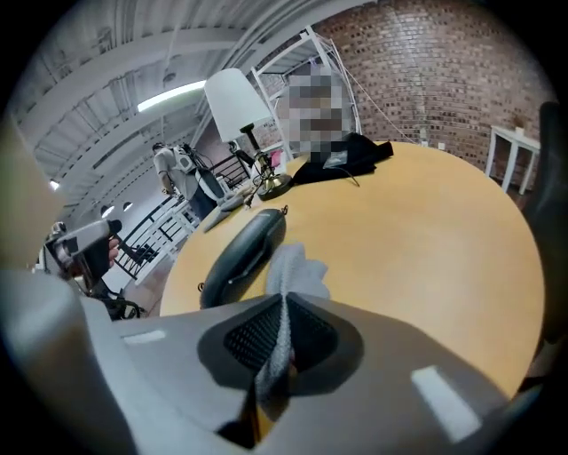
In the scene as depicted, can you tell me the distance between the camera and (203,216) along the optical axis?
1329 mm

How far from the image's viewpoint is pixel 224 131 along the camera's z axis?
0.964 feet

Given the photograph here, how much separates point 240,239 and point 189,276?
216 millimetres

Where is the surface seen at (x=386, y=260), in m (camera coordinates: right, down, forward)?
(0.128, 0.041, 0.144)

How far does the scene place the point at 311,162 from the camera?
0.508 metres

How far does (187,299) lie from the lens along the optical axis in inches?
8.81

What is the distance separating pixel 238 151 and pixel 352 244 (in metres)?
2.279

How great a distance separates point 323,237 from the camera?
0.714 ft

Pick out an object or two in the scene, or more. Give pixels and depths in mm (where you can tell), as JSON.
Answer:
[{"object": "handset", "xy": [245, 253], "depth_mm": 190}, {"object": "cloth", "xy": [297, 272]}]

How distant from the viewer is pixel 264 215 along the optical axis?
22.8 centimetres

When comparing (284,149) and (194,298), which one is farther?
(284,149)

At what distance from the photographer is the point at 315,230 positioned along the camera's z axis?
0.778ft

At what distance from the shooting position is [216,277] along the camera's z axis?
16.8cm

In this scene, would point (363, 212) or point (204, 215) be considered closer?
point (363, 212)

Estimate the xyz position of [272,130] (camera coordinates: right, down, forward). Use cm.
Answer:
(-29.3, -208.4, 242.6)

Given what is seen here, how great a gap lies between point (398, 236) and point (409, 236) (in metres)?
0.016

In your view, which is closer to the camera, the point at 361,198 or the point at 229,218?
the point at 361,198

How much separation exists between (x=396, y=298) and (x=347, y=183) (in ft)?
0.929
